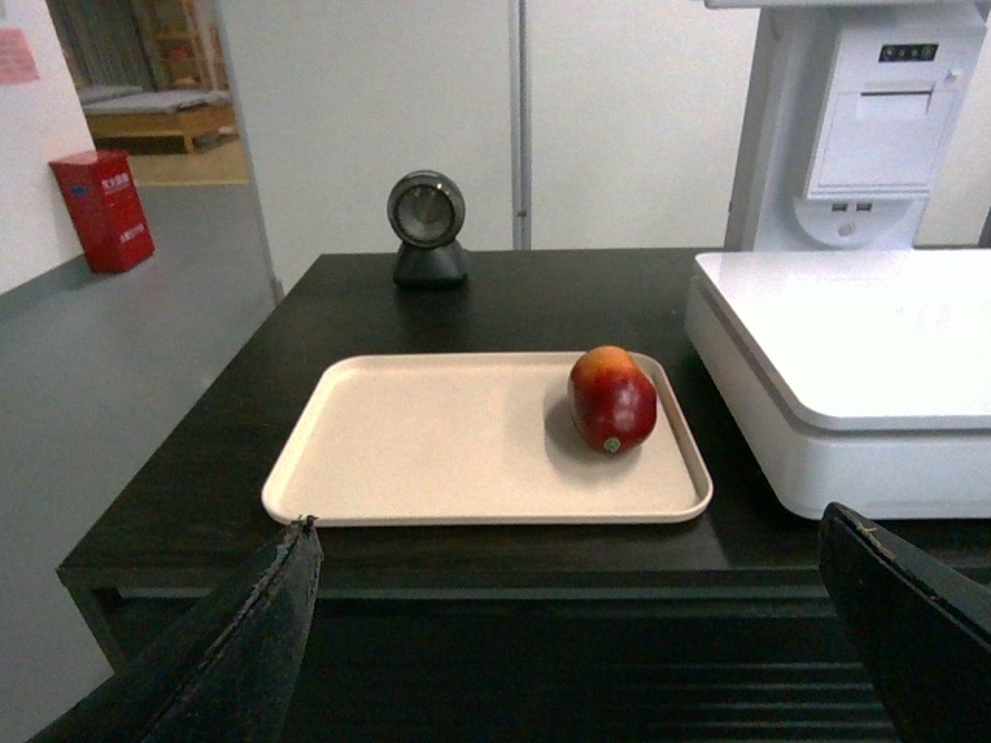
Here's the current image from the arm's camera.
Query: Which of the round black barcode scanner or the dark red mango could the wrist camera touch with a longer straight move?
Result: The round black barcode scanner
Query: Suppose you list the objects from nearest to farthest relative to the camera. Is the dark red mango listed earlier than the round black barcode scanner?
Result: Yes
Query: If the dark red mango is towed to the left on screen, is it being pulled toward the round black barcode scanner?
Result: Yes
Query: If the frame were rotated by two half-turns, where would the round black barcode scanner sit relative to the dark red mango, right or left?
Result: Left
